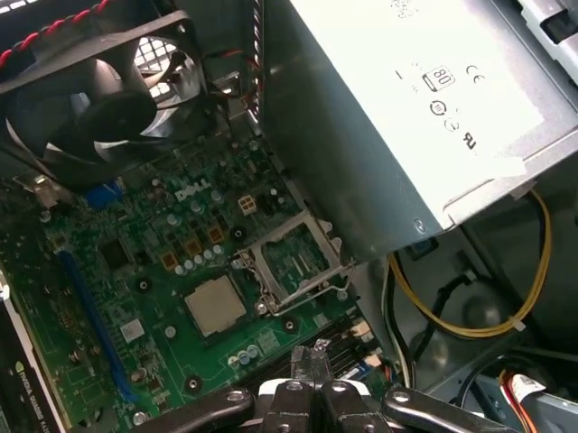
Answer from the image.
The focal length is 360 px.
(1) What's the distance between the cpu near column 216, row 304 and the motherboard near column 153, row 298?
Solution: 4.5 cm
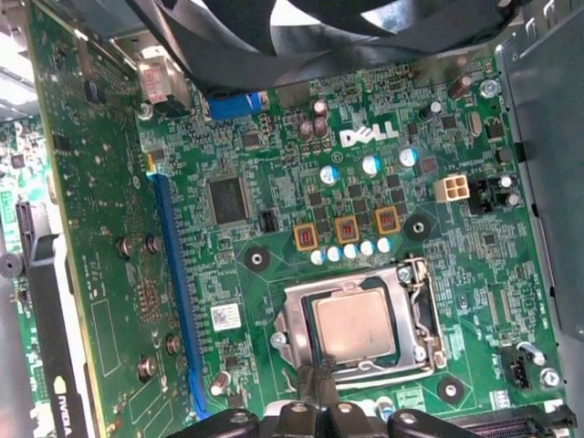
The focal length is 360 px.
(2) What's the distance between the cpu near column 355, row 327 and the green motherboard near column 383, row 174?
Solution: 7.0 cm
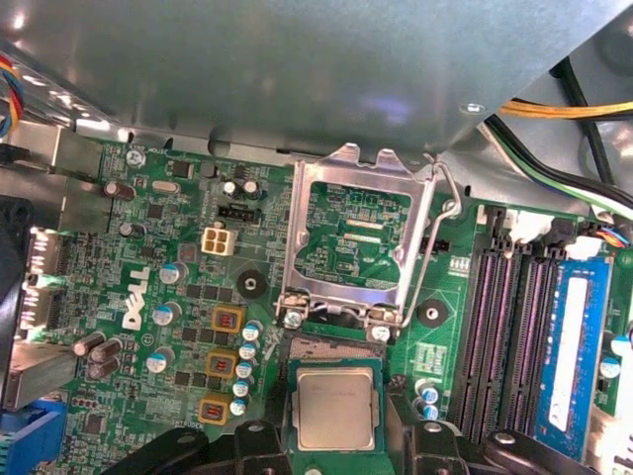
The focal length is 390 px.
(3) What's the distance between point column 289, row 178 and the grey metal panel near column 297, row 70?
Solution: 7.4 cm
